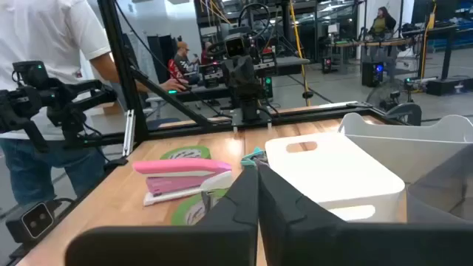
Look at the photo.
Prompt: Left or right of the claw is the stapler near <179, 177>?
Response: left

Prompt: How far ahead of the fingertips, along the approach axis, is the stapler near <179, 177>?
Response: roughly 0.276 meters

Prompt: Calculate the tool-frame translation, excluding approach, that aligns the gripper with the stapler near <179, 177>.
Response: left: 0.109 meters, then down: 0.166 meters

